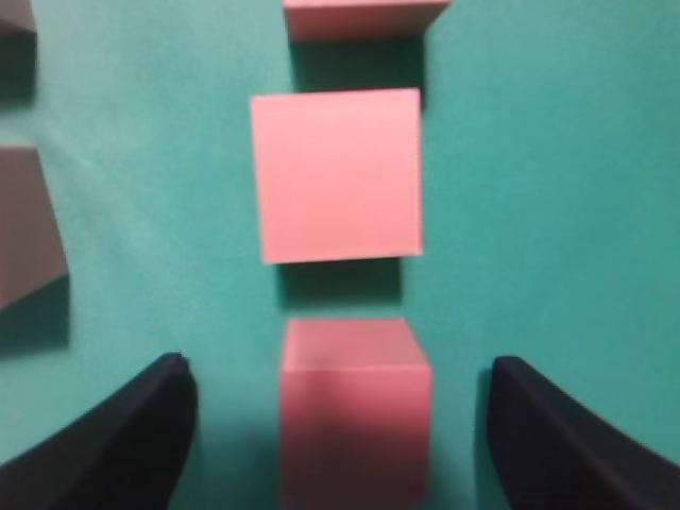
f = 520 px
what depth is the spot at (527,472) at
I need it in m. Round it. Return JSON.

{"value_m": 0.10}

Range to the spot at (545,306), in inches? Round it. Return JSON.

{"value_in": 5}

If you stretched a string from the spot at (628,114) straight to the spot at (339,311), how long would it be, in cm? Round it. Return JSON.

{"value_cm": 8}

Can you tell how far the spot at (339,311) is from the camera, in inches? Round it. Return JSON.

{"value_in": 5}

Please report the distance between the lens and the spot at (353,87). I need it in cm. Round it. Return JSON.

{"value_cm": 12}

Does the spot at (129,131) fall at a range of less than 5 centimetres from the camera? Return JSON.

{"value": false}

